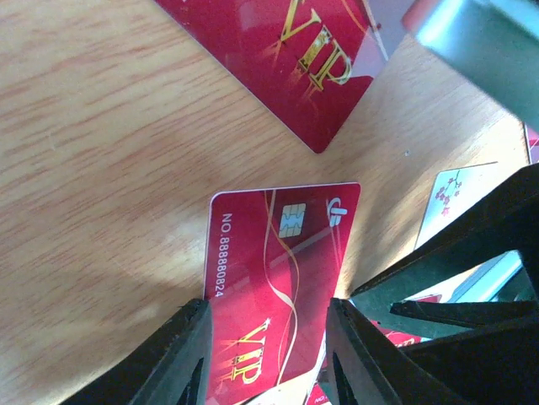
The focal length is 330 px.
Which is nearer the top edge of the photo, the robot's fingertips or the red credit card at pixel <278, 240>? The red credit card at pixel <278, 240>
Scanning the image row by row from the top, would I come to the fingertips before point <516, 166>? No
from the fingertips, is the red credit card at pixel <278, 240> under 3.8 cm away Yes
